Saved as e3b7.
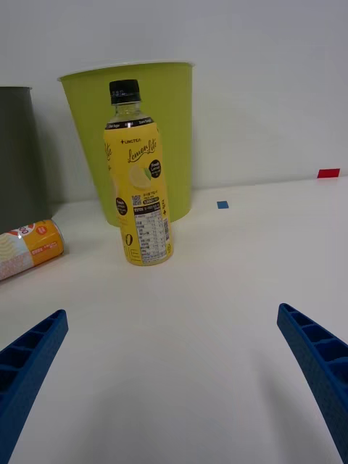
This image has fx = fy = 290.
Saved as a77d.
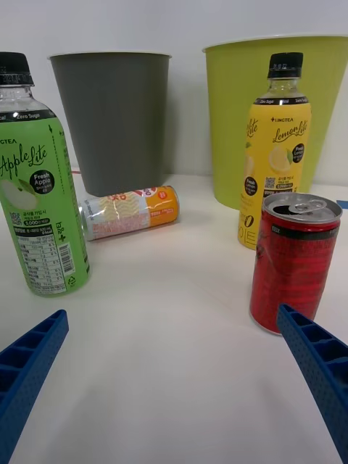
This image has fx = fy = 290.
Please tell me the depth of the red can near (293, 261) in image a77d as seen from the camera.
0.192 metres

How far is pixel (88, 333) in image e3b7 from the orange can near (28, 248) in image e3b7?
0.160 metres

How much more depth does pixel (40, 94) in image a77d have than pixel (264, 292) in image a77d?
0.432 metres

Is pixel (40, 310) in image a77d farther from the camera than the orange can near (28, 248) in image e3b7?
no

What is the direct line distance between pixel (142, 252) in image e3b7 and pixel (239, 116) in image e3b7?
0.365 metres

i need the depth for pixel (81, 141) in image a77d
0.483 metres

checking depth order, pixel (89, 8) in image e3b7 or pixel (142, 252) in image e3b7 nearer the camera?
pixel (142, 252) in image e3b7

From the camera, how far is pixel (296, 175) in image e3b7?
0.606 metres

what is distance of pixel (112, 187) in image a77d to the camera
0.513 metres

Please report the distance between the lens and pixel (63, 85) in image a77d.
0.443 metres

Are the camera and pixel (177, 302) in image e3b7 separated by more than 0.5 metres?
no

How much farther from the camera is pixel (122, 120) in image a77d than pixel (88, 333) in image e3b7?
0.198 metres

